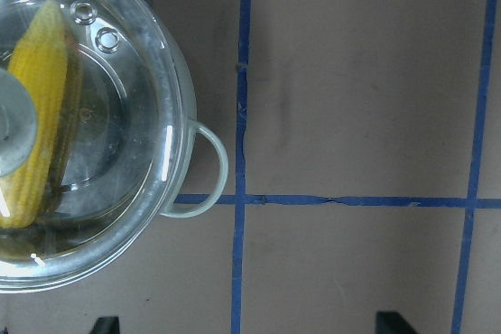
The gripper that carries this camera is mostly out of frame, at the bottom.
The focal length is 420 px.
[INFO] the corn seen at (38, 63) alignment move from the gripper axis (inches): 5.8 to the left; 4.8 up
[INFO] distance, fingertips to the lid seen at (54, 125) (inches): 9.7
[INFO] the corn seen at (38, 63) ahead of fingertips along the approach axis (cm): 17.6
